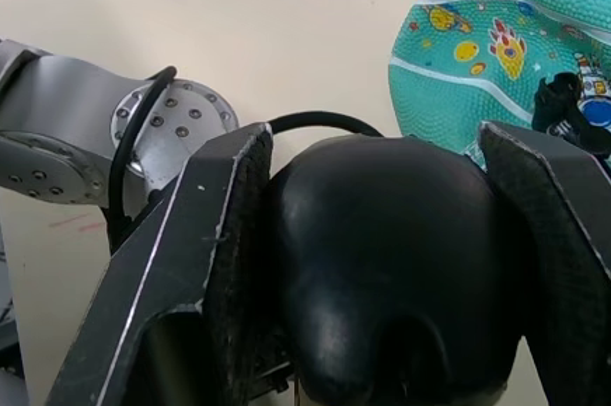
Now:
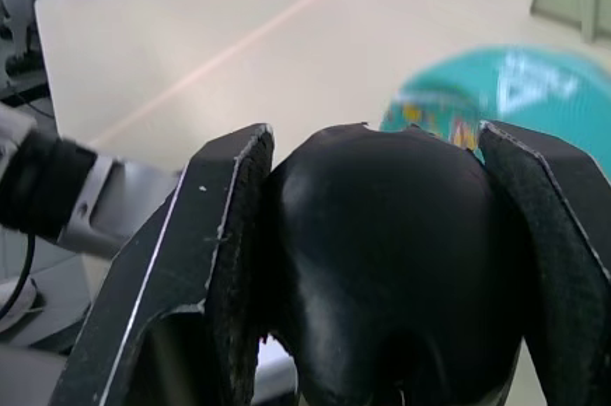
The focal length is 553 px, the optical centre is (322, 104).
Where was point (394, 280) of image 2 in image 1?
on the gripper
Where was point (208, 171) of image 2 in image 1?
on the gripper
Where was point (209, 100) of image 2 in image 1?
[168, 43]
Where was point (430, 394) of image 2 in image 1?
on the gripper
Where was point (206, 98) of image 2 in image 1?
[164, 41]
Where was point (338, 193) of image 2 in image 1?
on the gripper
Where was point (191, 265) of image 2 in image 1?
on the gripper
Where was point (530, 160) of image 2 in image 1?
on the gripper
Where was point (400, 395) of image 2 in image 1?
on the gripper
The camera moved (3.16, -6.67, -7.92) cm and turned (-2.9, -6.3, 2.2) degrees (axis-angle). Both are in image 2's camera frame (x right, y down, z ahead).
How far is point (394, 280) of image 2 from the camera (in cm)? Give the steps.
Match in image 1: it moves with the camera, so can't triangulate
Depth by eye ≈ 6.7 cm
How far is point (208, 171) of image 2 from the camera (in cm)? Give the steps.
Match in image 1: it moves with the camera, so can't triangulate
Depth by eye ≈ 7.4 cm
